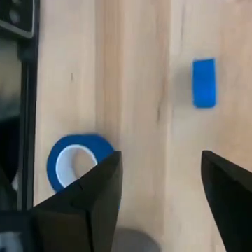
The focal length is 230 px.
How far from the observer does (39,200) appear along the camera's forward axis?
0.245 m

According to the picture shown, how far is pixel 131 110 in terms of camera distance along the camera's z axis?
210mm

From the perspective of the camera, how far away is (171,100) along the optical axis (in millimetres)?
197

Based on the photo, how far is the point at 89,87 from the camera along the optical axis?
8.88 inches

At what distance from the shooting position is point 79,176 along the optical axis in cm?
22.9

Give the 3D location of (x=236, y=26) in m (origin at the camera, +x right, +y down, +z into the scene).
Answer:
(0.091, -0.082, 0.179)

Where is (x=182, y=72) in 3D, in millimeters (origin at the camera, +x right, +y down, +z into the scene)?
(49, -46, 194)

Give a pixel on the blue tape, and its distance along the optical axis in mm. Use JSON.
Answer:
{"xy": [78, 160], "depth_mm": 229}

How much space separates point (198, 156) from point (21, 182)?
0.187 metres

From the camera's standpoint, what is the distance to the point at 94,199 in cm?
6.4

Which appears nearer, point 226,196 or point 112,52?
point 226,196

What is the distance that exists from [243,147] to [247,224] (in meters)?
0.125

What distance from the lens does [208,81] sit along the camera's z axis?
0.170 metres

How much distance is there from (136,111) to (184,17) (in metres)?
0.092

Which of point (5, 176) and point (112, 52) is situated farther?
point (5, 176)

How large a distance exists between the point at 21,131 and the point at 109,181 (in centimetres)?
20.3

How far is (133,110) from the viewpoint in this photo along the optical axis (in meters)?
0.210
